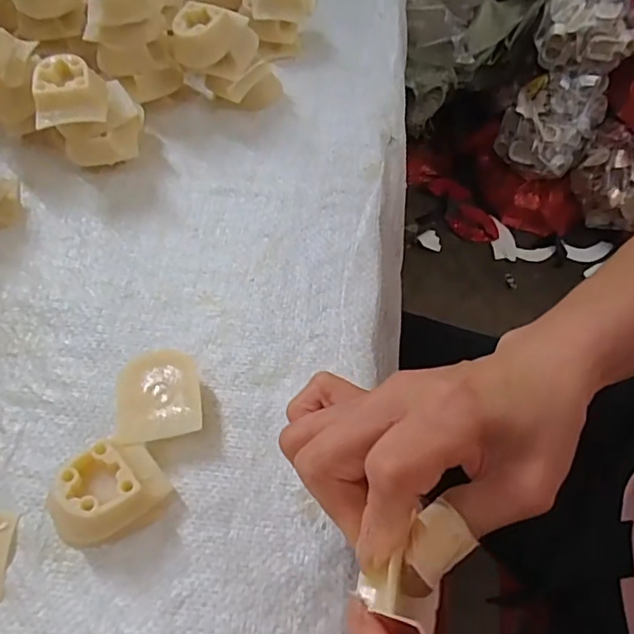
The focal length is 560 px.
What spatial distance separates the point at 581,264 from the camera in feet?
3.89

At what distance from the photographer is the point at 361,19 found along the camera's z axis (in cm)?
44.6

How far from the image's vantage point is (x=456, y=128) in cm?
125.6

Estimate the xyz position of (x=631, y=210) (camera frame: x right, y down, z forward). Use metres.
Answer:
(0.628, -0.213, 1.082)

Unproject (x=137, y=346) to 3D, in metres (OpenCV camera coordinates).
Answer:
(-0.097, 0.016, 0.311)

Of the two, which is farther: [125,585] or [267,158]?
[267,158]

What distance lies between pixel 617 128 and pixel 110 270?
1122mm

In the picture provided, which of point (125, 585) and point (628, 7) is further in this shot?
point (628, 7)

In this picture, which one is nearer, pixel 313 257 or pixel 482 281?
pixel 313 257

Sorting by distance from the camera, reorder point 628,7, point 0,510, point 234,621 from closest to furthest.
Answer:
1. point 234,621
2. point 0,510
3. point 628,7

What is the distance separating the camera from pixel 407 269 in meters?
1.19

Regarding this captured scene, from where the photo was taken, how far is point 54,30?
402mm

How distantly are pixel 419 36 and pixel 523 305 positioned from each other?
55.7cm

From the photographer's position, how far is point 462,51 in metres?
1.06

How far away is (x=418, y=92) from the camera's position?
41.93 inches

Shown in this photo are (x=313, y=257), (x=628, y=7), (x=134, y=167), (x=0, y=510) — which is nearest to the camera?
(x=0, y=510)

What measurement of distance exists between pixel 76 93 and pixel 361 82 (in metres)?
0.19

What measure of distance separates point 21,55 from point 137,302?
0.566 ft

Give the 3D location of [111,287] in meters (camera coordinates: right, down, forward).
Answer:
(-0.118, -0.016, 0.331)

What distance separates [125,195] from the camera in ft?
1.20

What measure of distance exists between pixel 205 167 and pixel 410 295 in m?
0.83

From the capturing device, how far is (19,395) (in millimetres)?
300
